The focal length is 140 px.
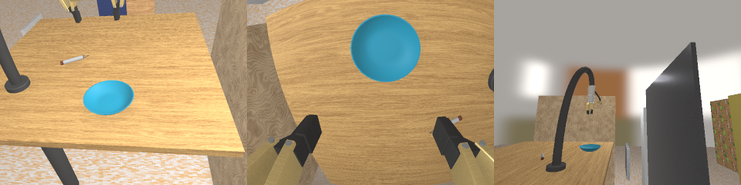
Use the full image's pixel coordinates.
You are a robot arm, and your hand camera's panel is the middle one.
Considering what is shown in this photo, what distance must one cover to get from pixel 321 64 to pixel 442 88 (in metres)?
0.36

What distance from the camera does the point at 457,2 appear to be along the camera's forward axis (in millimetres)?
255

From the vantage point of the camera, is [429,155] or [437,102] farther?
[429,155]

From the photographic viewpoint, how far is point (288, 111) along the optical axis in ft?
2.11

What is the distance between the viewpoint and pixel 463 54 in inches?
12.41

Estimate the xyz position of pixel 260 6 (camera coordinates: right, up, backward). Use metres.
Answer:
(-1.241, 0.963, -1.014)

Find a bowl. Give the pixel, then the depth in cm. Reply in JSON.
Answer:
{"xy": [385, 47], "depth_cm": 33.6}

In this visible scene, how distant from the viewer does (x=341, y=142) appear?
1.697ft

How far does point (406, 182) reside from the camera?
62.8 cm

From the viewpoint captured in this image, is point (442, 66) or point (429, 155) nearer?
point (442, 66)

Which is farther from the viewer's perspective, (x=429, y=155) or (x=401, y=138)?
(x=429, y=155)

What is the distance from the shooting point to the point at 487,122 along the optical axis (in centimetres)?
40.4

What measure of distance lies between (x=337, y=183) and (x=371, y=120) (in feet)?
1.88

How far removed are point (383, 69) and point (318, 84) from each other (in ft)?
0.67

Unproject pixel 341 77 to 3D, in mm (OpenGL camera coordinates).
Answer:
(-82, 43, -390)

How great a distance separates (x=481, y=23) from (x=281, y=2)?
157.7 cm

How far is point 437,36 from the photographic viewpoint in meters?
0.31

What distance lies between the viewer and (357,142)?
50.7cm
